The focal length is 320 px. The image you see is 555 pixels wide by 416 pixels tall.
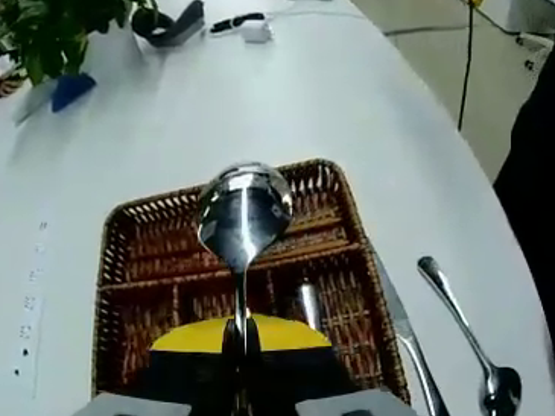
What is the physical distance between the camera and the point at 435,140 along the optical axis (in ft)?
1.198

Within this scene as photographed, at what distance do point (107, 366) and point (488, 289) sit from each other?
0.371 m

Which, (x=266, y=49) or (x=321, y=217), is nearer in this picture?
(x=321, y=217)

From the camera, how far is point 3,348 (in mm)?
282

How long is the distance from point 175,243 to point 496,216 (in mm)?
360

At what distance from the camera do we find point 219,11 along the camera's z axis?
26.37 inches

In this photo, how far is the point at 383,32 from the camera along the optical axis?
1771 mm

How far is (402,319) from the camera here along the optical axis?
266mm

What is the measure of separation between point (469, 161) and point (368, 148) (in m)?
0.131

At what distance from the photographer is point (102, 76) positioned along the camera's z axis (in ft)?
1.859

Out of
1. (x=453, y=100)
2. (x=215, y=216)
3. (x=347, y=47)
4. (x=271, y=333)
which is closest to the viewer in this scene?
(x=271, y=333)

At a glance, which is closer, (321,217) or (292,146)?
(321,217)

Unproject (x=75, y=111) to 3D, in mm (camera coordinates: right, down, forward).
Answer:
(-409, -195, 540)

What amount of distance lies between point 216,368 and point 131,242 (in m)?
0.306

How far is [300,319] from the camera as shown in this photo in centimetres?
27.7

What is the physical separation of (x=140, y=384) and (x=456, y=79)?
1881 millimetres

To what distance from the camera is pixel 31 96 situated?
58.0 cm

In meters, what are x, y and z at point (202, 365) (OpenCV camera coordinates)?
(-0.019, 0.043, 0.079)

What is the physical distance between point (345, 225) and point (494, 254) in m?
0.169

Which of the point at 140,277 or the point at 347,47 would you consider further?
the point at 347,47

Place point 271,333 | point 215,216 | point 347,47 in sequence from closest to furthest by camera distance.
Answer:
point 271,333 → point 215,216 → point 347,47

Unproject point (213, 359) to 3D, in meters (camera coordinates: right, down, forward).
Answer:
(-0.016, 0.043, 0.082)

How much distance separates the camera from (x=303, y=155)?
0.384 m
